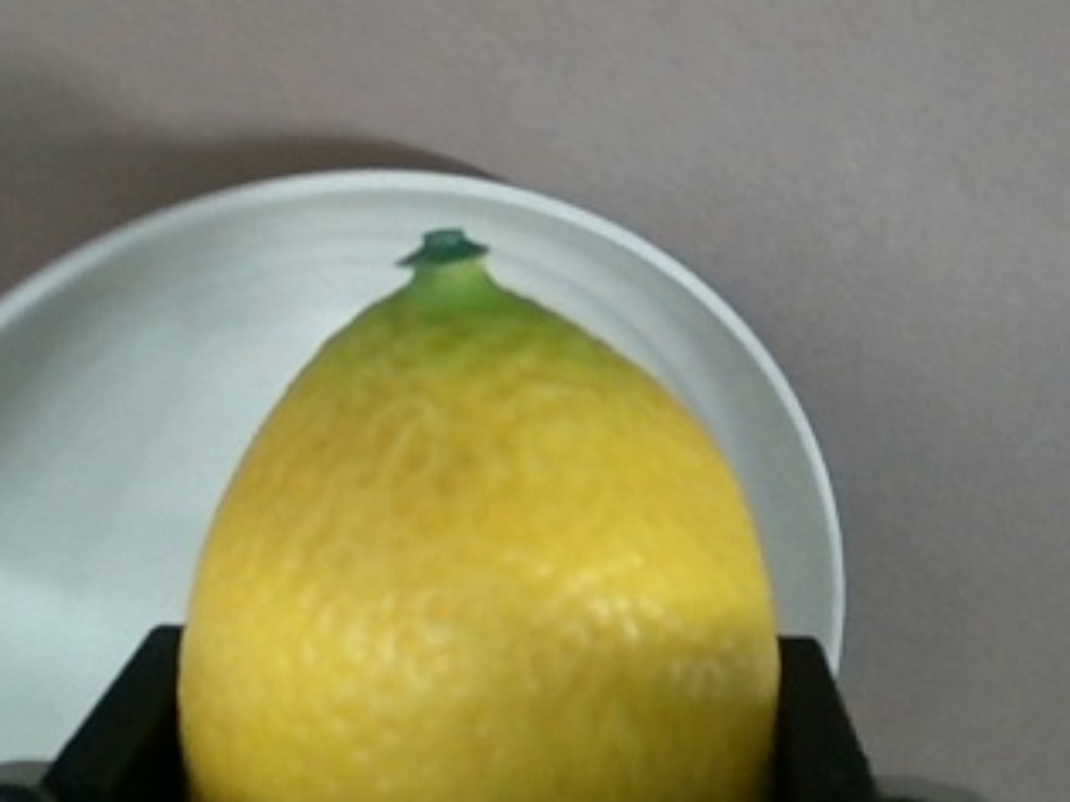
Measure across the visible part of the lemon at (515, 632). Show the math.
Real span ≈ 5.7 cm
Edges: (185, 632), (772, 632)
Span in the image = 772 - 185 = 587 px
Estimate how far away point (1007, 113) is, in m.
0.286
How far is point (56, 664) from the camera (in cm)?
23.7
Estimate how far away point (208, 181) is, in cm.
23.7
